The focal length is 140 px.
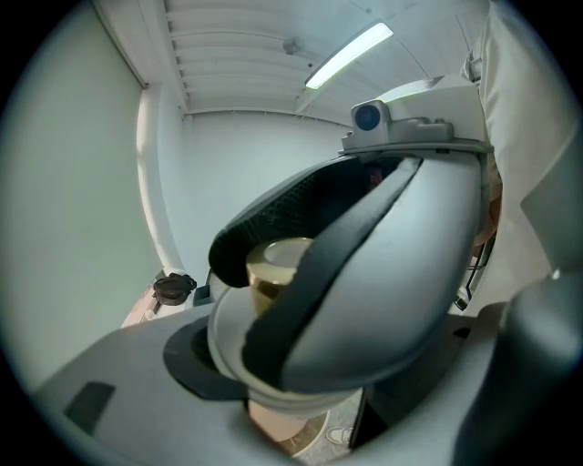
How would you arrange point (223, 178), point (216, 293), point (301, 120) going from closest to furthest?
1. point (216, 293)
2. point (223, 178)
3. point (301, 120)

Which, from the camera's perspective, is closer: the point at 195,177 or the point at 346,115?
the point at 195,177

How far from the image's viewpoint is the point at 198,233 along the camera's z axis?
2.134 meters

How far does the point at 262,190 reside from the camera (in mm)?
2498

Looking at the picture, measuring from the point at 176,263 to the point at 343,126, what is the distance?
4438 mm

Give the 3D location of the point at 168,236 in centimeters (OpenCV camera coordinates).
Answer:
(-128.8, 5.0, 113.2)

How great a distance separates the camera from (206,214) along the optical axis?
2.150 meters

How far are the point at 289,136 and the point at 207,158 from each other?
5.439ft

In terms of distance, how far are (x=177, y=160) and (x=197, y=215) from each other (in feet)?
3.093

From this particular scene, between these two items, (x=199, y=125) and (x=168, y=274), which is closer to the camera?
(x=168, y=274)

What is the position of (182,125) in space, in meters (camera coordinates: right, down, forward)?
(-1.931, -1.848, 1.633)

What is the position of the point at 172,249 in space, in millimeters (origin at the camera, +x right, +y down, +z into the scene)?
(-1277, 196, 1168)

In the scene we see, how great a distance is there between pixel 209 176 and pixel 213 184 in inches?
6.54

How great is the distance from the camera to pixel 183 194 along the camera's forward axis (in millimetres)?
1727

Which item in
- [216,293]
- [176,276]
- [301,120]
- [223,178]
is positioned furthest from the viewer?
[301,120]

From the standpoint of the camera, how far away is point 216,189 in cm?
215.8

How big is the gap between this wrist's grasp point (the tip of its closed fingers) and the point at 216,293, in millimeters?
2222

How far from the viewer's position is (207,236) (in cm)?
221.7

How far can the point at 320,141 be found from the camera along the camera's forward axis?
2.822 m

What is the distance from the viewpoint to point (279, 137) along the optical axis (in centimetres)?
244.1

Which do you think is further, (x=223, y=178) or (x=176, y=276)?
(x=223, y=178)

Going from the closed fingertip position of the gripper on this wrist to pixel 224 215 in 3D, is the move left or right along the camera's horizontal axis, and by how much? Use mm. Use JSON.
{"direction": "left", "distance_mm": 1245}

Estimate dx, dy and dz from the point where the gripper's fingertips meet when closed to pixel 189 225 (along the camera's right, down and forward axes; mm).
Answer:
(-1613, -146, 1700)

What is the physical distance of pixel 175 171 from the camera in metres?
1.462

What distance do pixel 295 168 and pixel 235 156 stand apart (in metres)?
1.198

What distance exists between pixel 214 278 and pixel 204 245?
2.060 feet

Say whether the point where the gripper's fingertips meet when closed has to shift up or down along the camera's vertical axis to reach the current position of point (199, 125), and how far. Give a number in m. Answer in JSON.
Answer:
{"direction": "up", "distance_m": 1.939}
